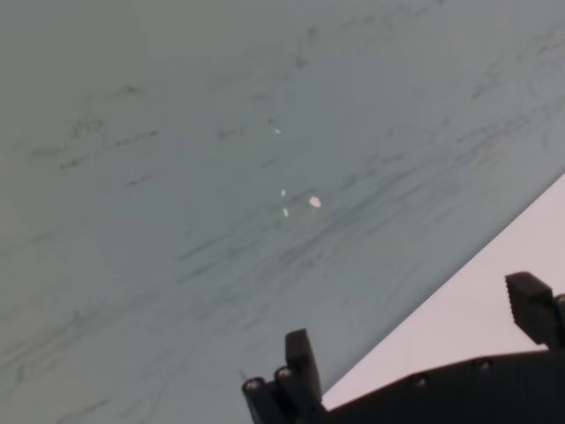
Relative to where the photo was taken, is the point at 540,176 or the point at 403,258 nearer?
the point at 403,258

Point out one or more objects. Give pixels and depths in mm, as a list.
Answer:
- green wall (222, 132): 339 mm

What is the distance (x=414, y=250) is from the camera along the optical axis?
44.2 centimetres

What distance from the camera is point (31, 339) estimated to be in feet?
0.91

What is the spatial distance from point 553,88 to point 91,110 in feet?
1.56

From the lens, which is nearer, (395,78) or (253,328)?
(253,328)

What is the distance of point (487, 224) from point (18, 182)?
39.6 cm

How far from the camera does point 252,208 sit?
1.156 ft

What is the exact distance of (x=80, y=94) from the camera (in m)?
0.29

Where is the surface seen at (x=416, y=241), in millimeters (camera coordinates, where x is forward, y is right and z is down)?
(443, 106, 16)

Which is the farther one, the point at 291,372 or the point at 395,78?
the point at 395,78

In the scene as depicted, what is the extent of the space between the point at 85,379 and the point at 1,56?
0.17 metres

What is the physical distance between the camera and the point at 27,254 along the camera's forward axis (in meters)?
0.28

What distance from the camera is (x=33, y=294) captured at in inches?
10.89

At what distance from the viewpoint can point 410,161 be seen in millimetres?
439

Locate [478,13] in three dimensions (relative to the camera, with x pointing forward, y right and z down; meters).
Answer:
(0.488, 0.172, -0.190)

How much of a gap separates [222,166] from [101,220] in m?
0.08

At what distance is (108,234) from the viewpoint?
298mm
